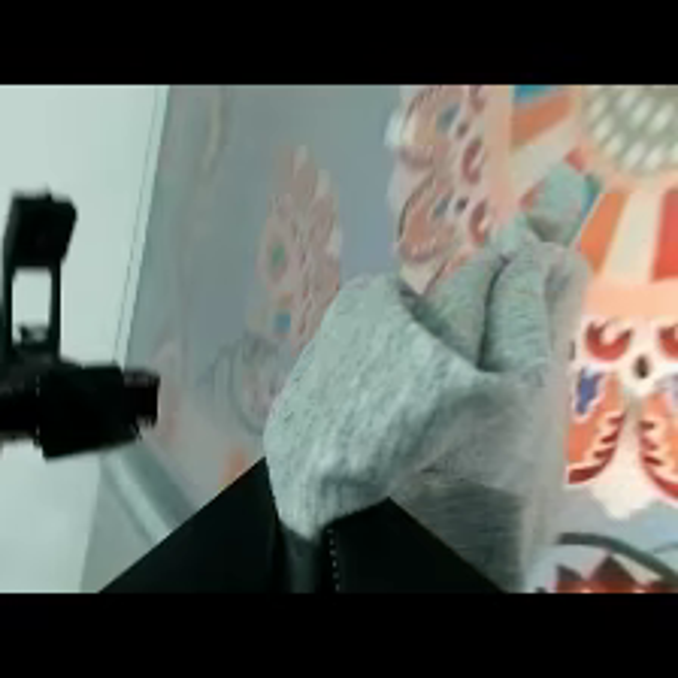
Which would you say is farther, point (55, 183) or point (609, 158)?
point (55, 183)

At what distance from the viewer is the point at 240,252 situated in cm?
78.8

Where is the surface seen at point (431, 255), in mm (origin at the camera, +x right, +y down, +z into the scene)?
(100, -88, 506)

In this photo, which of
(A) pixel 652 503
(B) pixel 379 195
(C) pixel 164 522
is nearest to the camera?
(A) pixel 652 503

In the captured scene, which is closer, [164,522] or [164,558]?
[164,558]

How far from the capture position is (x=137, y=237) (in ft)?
3.672

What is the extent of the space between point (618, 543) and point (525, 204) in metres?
0.207

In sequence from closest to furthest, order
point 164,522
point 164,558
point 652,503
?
point 164,558 < point 652,503 < point 164,522

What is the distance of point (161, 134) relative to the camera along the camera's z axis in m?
1.051

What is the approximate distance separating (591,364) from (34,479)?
3.253 feet

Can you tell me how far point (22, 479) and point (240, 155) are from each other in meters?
0.674

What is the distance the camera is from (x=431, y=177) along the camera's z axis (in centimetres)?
50.8

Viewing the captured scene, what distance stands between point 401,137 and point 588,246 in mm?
204

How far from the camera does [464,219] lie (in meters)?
0.477

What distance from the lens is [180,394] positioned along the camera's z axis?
3.066ft

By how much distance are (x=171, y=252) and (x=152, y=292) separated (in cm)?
9.1

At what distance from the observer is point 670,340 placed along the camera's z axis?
0.350m

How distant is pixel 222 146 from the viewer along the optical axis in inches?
33.13

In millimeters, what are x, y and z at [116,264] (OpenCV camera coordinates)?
(-288, -181, 1123)

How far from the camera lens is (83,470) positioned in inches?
46.98

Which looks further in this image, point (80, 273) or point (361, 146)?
point (80, 273)

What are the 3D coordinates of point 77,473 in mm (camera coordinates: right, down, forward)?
(-372, 167, 1190)

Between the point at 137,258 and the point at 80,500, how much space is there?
1.417 ft
